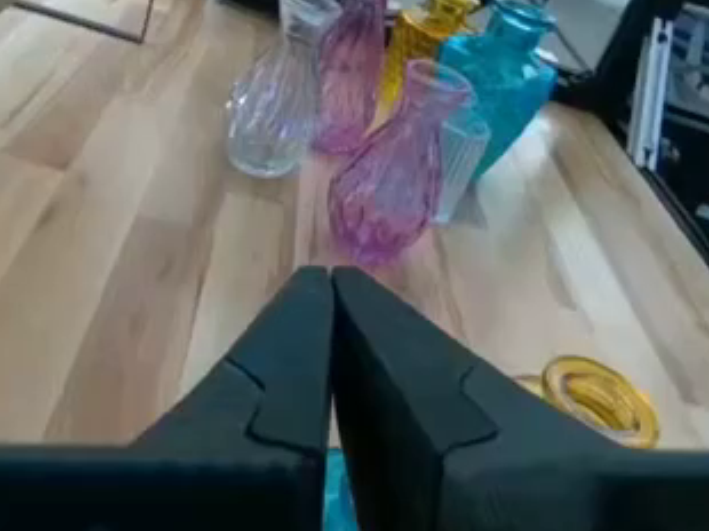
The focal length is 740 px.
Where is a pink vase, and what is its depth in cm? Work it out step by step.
Location: (385, 186)
Opposite edges: (346, 252), (461, 78)
Span in pixels = sqrt((461 - 346)**2 + (252 - 78)**2) = 209 px
Actual span ~ 11.3 cm
Depth = focal length * actual span / span in pixels = 740 * 11.3 / 209 = 40.0 cm
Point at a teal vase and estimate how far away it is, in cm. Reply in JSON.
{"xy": [497, 60], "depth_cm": 50.3}
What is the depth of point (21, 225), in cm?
36.1
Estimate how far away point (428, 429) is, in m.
0.063
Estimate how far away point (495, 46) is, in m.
0.503
